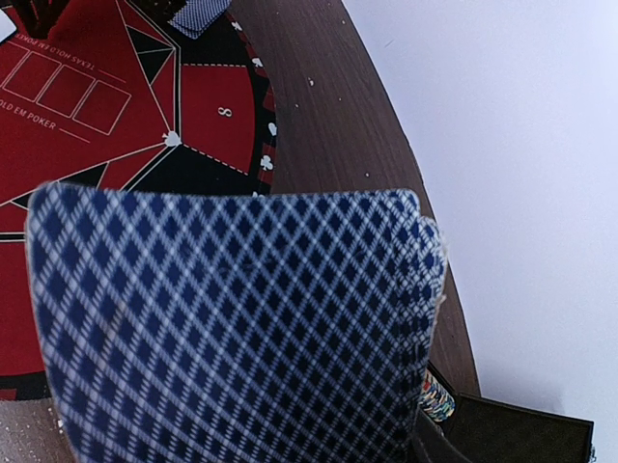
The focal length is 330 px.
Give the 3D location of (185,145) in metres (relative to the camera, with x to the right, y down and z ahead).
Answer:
(-0.109, -0.071, 0.259)

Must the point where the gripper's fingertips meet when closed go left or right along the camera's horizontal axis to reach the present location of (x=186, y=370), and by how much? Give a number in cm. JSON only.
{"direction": "left", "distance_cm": 2.1}

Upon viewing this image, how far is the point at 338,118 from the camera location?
0.40m

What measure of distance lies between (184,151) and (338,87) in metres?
0.26

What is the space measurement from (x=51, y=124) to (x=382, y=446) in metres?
0.28

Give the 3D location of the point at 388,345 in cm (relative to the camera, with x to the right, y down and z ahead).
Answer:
(1.4, 2.3, 6.0)

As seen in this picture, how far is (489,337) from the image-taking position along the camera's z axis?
0.46 m

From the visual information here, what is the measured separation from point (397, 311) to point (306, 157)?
0.30 m

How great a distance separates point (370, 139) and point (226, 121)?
215 mm

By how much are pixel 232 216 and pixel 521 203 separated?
18.16 inches

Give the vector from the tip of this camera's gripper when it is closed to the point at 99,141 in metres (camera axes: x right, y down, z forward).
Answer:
(-0.167, -0.123, 0.119)

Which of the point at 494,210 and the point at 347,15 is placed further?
the point at 347,15

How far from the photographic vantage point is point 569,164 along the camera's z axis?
13.23 inches

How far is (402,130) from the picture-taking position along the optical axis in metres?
0.50

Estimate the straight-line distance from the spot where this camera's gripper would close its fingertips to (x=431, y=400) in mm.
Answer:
288

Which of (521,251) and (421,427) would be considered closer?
(421,427)

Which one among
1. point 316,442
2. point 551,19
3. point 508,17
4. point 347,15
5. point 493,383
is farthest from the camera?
point 347,15

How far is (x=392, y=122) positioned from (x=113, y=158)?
0.41 metres

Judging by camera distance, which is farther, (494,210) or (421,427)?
(494,210)

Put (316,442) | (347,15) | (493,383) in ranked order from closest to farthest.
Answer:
(316,442) < (493,383) < (347,15)

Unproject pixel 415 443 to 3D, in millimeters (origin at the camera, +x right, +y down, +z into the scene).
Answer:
(23, 49, 62)

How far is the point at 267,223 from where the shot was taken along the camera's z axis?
1.97 inches

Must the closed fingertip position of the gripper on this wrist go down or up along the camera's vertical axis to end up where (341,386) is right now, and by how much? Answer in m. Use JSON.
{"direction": "up", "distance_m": 0.026}

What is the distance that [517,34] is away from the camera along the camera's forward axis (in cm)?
34.3

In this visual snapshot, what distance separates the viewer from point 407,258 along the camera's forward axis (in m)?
0.06

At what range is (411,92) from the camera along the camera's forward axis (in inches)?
19.05

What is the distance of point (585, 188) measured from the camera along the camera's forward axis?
1.064ft
